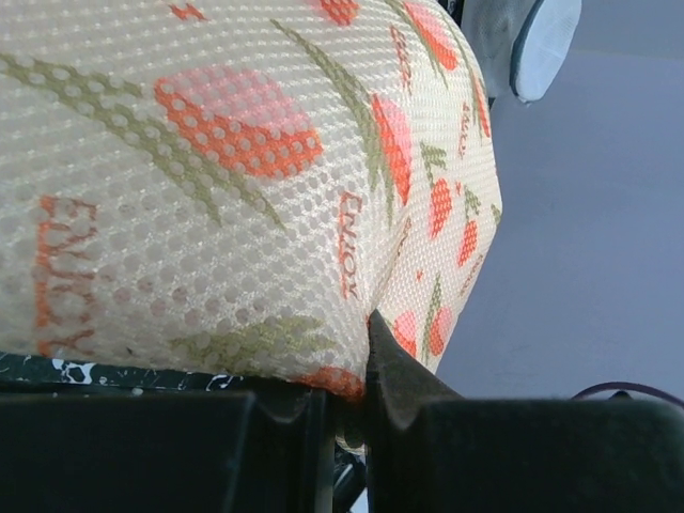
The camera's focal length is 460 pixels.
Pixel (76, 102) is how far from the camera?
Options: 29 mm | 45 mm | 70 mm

70 mm

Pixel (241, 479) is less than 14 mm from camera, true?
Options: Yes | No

No

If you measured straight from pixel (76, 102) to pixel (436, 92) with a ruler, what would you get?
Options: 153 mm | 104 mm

104 mm

